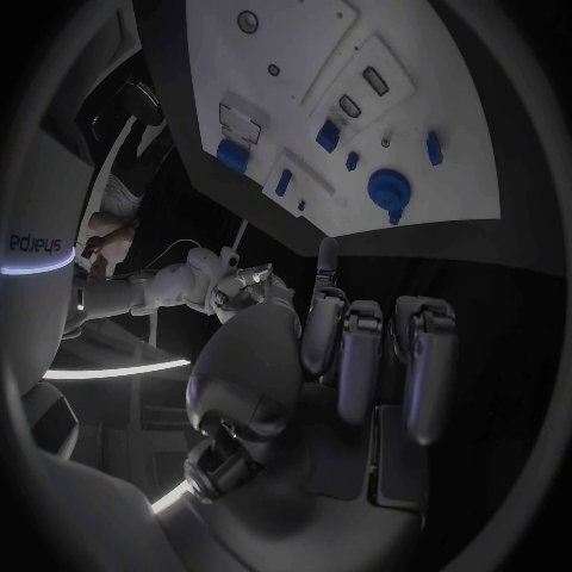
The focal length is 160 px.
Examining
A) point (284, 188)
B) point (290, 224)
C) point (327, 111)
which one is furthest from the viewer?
point (290, 224)

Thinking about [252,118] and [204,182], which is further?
[204,182]

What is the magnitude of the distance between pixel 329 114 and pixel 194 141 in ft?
1.05

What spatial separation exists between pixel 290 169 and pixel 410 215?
201 mm

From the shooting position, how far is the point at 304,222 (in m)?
0.45

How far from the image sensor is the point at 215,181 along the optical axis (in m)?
0.44

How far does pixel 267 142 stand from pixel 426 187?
0.772 feet

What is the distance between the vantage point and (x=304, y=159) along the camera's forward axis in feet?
0.73

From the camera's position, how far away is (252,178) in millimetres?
335

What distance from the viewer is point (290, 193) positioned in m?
0.30

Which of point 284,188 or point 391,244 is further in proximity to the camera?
point 391,244

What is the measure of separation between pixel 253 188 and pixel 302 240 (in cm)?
24.2

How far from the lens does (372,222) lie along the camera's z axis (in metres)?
0.27

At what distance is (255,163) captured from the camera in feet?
0.93

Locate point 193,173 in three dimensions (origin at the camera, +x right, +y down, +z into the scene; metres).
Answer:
(-0.318, -0.304, 0.436)

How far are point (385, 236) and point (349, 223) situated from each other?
3.11 inches

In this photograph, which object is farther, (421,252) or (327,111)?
(421,252)

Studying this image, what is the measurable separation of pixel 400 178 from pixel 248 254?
1.14 meters

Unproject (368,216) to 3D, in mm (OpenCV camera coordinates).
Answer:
(147, -104, 267)

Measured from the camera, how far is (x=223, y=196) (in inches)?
20.49

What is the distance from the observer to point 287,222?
19.63 inches

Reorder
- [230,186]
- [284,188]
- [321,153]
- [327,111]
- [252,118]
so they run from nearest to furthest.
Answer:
1. [327,111]
2. [252,118]
3. [321,153]
4. [284,188]
5. [230,186]

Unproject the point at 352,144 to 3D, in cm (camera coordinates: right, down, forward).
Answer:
(7.7, -14.0, 16.1)
